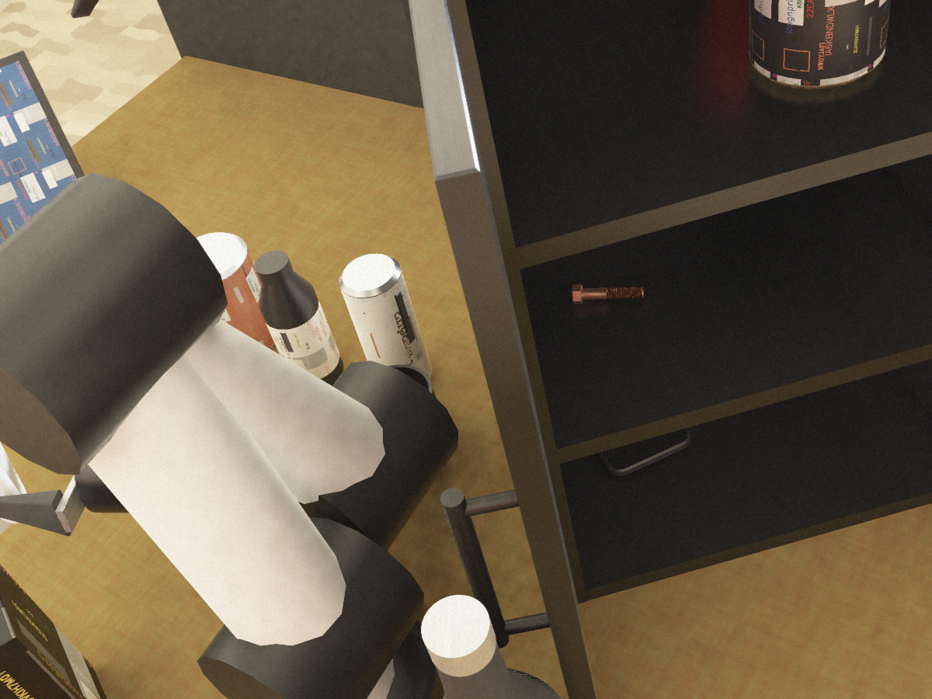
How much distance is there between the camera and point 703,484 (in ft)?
2.735

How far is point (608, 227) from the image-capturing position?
556 mm

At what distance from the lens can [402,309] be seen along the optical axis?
0.907 metres

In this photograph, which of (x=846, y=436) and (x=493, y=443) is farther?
(x=493, y=443)

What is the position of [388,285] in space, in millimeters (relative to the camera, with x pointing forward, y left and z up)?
(884, 63, 52)

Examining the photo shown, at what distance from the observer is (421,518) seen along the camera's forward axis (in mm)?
880

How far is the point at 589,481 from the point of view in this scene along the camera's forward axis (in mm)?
856

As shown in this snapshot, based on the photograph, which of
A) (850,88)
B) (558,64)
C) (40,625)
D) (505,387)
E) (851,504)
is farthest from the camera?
(851,504)

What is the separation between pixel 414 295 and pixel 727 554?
419mm

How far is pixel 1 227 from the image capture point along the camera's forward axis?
3.927 ft

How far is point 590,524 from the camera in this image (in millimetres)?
828

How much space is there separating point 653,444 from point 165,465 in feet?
1.402

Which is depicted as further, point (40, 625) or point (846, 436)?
point (846, 436)

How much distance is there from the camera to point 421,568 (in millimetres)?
847

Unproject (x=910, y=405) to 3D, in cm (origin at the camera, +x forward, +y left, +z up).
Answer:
(84.8, -35.0, -4.4)

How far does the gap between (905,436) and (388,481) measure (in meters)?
0.402

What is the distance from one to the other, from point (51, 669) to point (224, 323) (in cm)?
27.2

